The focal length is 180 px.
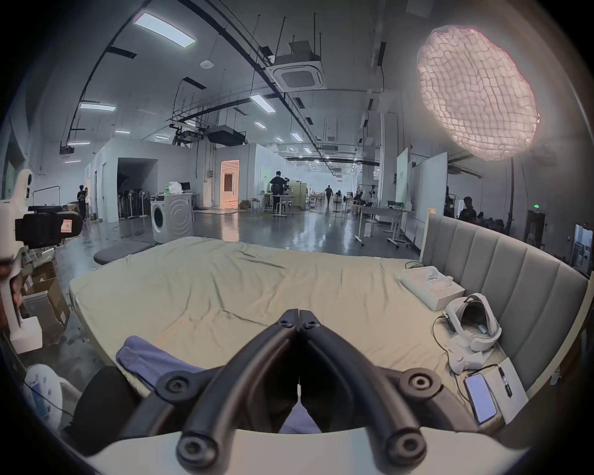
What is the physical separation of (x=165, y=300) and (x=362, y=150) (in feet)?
26.38

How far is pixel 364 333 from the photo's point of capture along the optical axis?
47.1 centimetres

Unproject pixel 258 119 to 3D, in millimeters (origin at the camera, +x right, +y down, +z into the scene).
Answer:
(-1697, -5158, 6484)

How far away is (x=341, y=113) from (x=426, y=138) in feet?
12.22

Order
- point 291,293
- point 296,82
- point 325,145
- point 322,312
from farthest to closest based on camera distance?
point 325,145 > point 296,82 > point 291,293 > point 322,312

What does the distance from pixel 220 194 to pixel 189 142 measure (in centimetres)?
292.2

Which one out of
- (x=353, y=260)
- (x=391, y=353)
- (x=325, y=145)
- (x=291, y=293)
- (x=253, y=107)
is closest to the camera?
(x=391, y=353)

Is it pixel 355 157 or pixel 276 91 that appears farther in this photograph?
pixel 355 157

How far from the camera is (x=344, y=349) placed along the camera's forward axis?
6.5 cm

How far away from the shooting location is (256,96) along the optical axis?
3.51m

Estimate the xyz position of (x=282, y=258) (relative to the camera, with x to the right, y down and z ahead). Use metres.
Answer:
(-0.088, 0.126, 1.054)

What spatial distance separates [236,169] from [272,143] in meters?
2.11

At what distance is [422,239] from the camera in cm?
279.6

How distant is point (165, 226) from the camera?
2279mm

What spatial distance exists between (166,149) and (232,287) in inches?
312.26

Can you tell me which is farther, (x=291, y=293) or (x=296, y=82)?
(x=296, y=82)

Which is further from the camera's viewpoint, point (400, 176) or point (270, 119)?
point (270, 119)

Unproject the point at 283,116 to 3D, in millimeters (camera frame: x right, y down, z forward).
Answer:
(-578, -5088, 6279)

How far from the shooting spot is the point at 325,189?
7065mm

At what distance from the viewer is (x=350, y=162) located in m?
6.74

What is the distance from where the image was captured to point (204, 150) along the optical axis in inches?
259.41

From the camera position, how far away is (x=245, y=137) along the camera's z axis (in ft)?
22.98

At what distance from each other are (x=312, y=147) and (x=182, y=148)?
5920mm
